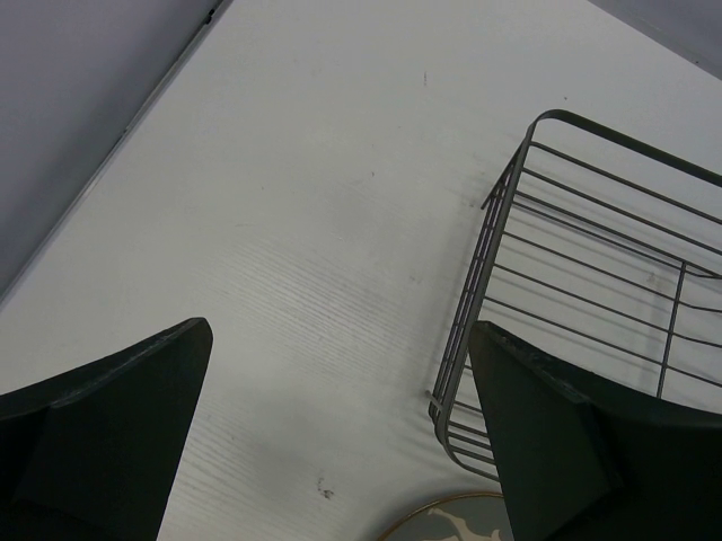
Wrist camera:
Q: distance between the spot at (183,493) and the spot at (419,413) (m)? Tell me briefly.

I get 0.189 m.

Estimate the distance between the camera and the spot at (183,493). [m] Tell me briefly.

Roughly 0.324 m from the viewpoint.

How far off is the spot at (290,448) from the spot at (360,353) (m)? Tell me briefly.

Approximately 0.091 m.

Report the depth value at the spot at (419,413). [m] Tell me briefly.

About 0.359 m.

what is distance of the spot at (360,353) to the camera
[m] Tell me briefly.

It's about 0.362 m away.

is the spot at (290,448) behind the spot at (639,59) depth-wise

no

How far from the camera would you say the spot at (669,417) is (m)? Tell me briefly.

About 0.065 m.

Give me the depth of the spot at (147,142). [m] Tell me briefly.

It's roughly 0.374 m from the lens.

